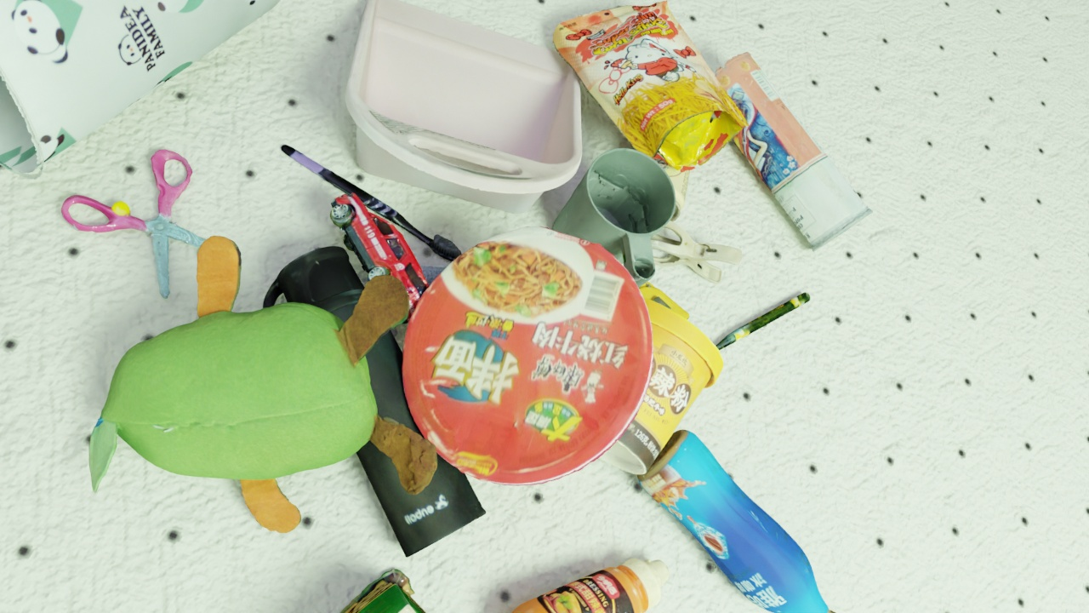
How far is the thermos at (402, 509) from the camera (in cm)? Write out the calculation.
Edge pixels: (295, 259), (448, 533)
Physical span across the view ~ 24.7 cm
Span in the image = sqrt((448 - 295)**2 + (533 - 259)**2) = 314 px
Focal length ~ 780 px
Distance from the camera = focal length * physical span / span in the image = 780 * 24.7 / 314 = 61.4 cm
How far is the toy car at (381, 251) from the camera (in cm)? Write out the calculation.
Edge pixels: (339, 196), (414, 307)
Physical span across the view ~ 11.0 cm
Span in the image = sqrt((414 - 339)**2 + (307 - 196)**2) = 134 px
Distance from the camera = focal length * physical span / span in the image = 780 * 11.0 / 134 = 64.0 cm
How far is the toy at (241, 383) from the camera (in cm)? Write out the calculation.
Edge pixels: (90, 445), (434, 447)
Physical span across the view ~ 24.0 cm
Span in the image = sqrt((434 - 90)**2 + (447 - 445)**2) = 344 px
Distance from the camera = focal length * physical span / span in the image = 780 * 24.0 / 344 = 54.4 cm
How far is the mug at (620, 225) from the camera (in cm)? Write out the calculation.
Edge pixels: (650, 157), (594, 242)
Physical span across the view ~ 9.3 cm
Span in the image = sqrt((650 - 594)**2 + (242 - 157)**2) = 102 px
Distance from the camera = focal length * physical span / span in the image = 780 * 9.3 / 102 = 71.1 cm
